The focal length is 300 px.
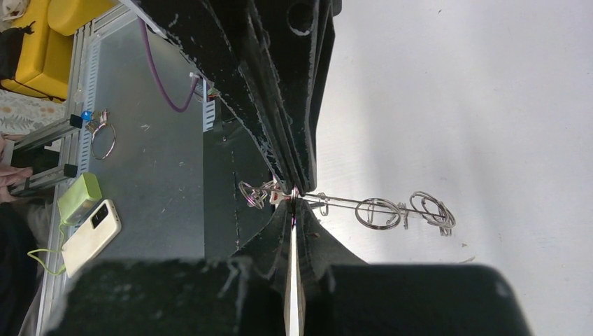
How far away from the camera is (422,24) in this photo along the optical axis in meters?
0.410

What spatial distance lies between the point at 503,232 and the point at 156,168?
1.833 feet

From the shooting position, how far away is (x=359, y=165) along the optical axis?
1.326 ft

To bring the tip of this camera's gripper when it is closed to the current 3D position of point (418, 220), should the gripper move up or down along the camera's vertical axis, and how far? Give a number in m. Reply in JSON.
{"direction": "down", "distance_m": 0.042}

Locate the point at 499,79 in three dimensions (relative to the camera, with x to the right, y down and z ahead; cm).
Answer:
(24.0, -10.8, 35.4)

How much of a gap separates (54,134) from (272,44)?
89.0cm

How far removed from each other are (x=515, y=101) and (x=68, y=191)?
0.803m

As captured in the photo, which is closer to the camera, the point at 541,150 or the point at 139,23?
the point at 541,150

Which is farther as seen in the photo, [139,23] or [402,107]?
[139,23]

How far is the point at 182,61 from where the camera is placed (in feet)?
2.005

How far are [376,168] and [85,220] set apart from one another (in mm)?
604

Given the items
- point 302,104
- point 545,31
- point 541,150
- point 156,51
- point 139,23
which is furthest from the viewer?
point 139,23

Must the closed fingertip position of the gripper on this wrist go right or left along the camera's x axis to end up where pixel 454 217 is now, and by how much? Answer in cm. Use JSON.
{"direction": "right", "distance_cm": 18.2}

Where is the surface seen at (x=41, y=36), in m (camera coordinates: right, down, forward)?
(-1.641, -0.866, 1.925)

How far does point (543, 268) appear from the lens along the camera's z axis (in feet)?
0.981

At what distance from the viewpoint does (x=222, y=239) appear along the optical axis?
473mm

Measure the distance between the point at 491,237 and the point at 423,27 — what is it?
0.928 feet

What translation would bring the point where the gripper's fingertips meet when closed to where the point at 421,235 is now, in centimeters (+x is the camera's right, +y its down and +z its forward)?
(14.8, 5.8, 20.4)

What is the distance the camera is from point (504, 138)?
33.8 centimetres

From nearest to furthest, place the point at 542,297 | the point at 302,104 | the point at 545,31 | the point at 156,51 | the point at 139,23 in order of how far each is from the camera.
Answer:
the point at 302,104, the point at 542,297, the point at 545,31, the point at 156,51, the point at 139,23

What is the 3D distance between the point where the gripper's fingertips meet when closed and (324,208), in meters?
0.267

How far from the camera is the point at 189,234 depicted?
1.658 feet

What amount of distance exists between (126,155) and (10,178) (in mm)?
400

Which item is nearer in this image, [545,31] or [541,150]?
[541,150]

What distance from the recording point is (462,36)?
384mm

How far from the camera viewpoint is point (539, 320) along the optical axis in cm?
29.2

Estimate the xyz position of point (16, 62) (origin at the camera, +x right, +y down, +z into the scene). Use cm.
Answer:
(-184.2, -71.0, 196.9)
